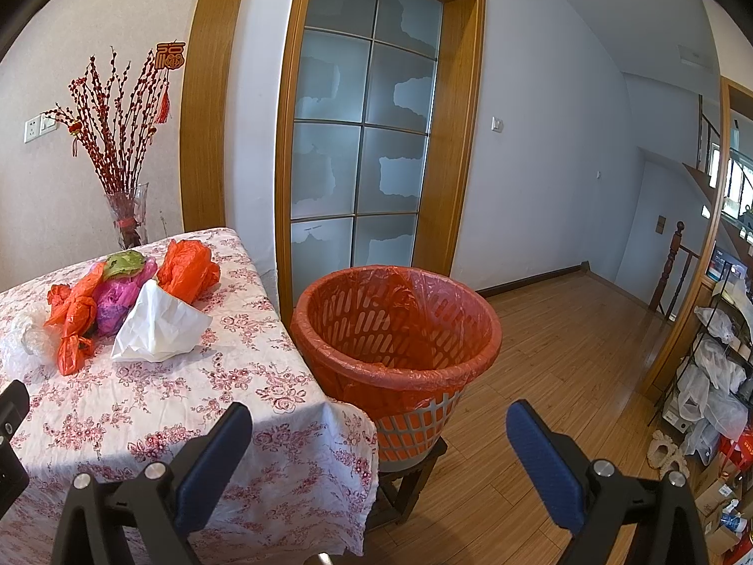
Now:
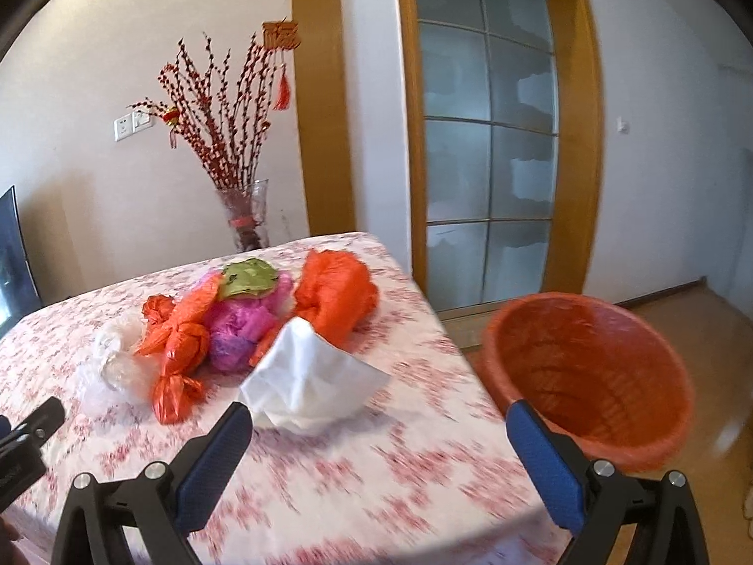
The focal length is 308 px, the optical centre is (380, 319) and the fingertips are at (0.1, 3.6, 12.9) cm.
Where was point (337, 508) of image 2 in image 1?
[173, 407]
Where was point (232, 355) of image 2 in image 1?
[112, 318]
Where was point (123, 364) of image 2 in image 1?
[36, 332]
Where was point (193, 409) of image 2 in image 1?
[85, 362]
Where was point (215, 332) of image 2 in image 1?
[100, 303]
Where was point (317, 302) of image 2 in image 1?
[171, 277]
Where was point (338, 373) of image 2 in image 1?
[175, 316]
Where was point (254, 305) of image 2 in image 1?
[127, 281]
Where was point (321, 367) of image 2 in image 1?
[164, 311]
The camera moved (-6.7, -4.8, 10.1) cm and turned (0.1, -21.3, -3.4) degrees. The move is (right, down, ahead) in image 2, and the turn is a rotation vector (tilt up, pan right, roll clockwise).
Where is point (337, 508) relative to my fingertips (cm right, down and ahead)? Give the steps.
In image 1: (173, 407)
Lens distortion: too large to triangulate
Estimated depth: about 16.3 cm
Right of the camera: about -2.7 cm
Down from the camera: about 11.7 cm
Offset = (right, down, depth) - fingertips = (-2.7, 11.7, 16.3) - (0.1, 3.6, 12.9) = (-2.8, 8.1, 3.4) cm
Between the fingers? no
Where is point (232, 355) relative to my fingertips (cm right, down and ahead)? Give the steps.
In image 1: (112, 318)
Lens distortion: too large to triangulate
Estimated depth: about 25.4 cm
Right of the camera: about -13.4 cm
Down from the camera: about 3.2 cm
Offset = (right, down, depth) - fingertips = (-13.4, 3.2, 25.4) - (0.1, 3.6, 12.9) = (-13.5, -0.4, 12.5) cm
Between the fingers? no
